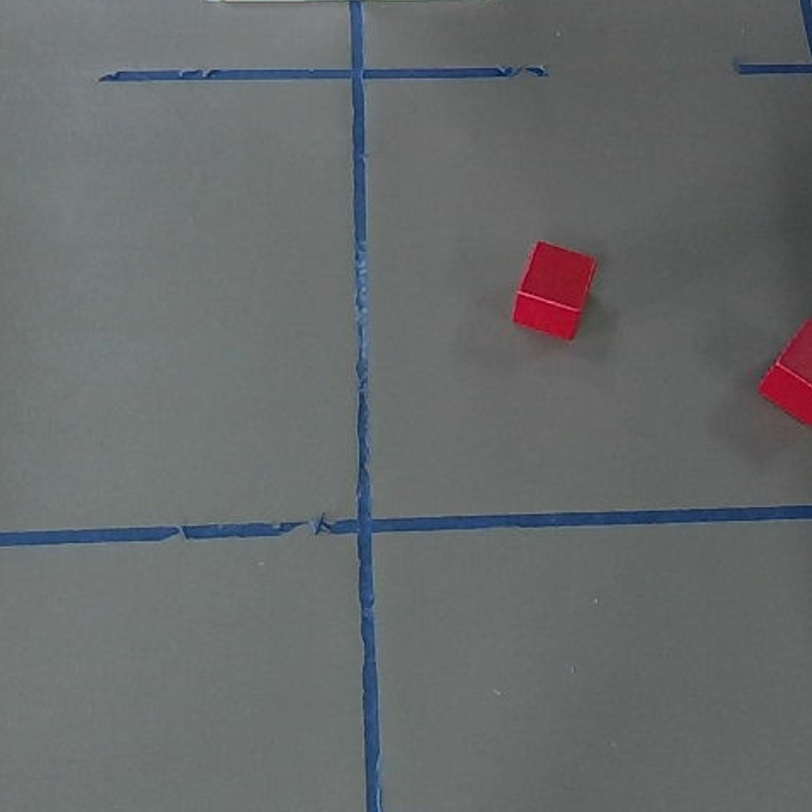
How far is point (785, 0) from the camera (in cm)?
105.5
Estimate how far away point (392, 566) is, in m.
0.82
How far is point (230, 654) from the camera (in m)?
0.80
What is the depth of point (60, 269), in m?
0.92
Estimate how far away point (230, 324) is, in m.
0.90
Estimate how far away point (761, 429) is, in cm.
88.1
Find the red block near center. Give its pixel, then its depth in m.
(554, 291), 0.862 m
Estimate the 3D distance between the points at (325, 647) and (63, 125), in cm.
48.4
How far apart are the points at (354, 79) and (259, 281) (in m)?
0.21
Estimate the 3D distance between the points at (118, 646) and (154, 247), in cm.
31.2
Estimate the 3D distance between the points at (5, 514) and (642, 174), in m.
0.56
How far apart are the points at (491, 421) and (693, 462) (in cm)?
15.3
